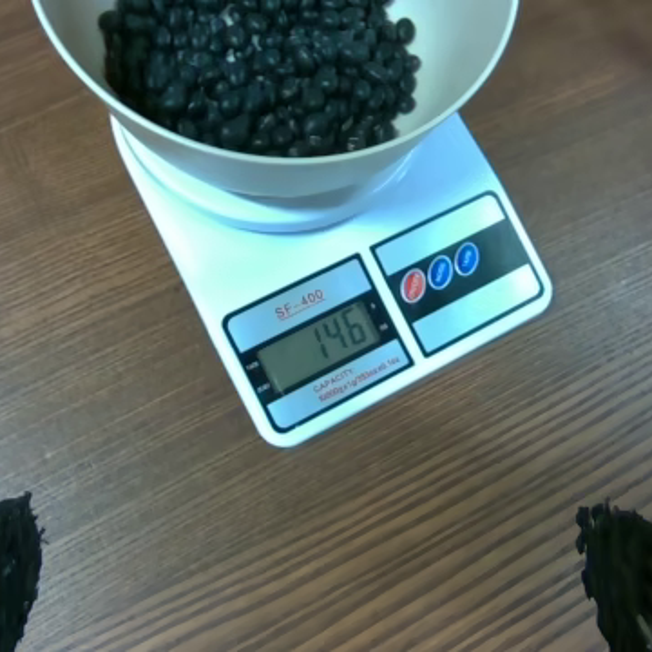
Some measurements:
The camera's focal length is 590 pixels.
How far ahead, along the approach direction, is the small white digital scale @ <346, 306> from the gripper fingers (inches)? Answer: 6.5 inches
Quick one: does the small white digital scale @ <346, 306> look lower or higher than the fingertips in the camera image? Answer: higher
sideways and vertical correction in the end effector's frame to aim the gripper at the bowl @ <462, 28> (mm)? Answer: 55 millimeters right; 77 millimeters up
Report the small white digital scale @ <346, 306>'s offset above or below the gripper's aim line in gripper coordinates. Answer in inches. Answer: 1.3 inches down
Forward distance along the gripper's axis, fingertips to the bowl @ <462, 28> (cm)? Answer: 19.1 centimeters
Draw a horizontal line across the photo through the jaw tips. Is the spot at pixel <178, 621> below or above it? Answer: below
